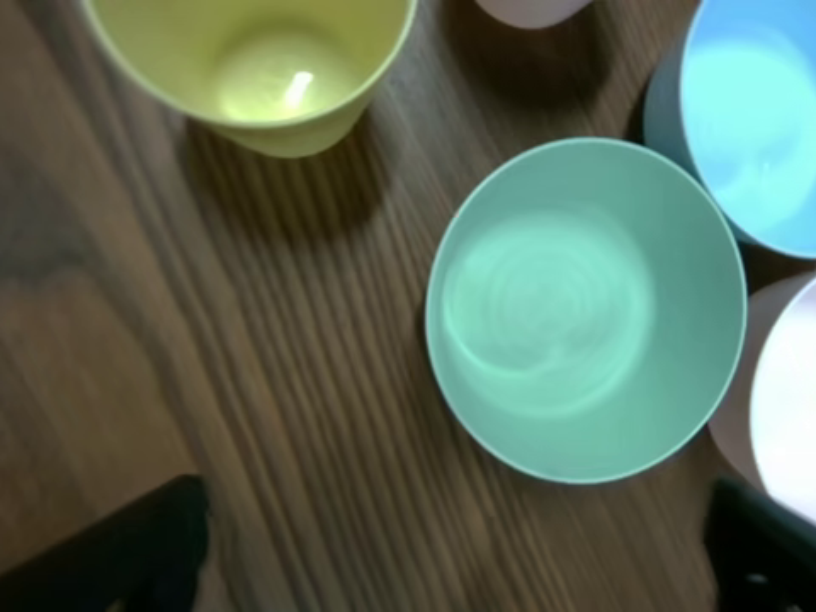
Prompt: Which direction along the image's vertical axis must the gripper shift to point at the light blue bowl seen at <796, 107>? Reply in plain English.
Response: Should be up.

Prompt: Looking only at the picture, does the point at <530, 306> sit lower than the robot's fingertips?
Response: No.

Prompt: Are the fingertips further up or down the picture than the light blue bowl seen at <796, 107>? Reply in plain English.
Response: In the picture, the fingertips appear further down.

